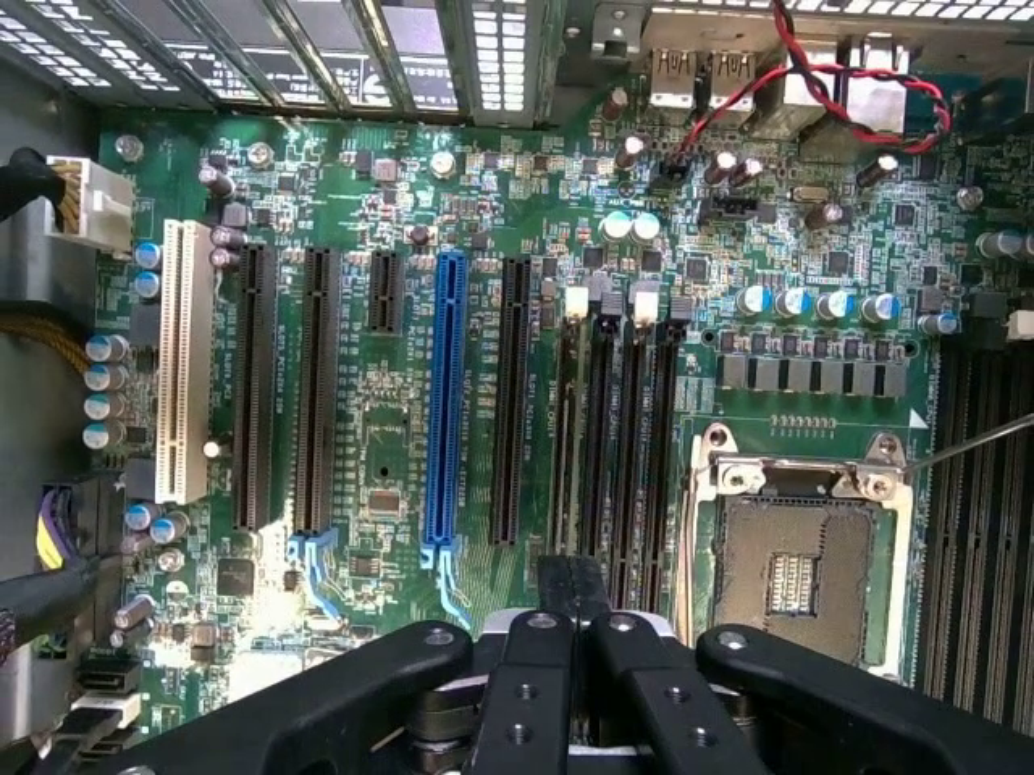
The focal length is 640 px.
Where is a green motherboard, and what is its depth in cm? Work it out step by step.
Pixel: (378, 202)
Edges: (203, 418), (938, 372)
Size in the image = sqrt((938 - 203)**2 + (418 - 372)**2) = 736 px
True size ~ 23.9 cm
Distance = focal length * true size / size in the image = 640 * 23.9 / 736 = 20.8 cm
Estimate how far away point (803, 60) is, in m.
0.102
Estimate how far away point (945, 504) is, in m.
0.205
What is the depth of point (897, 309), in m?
0.199
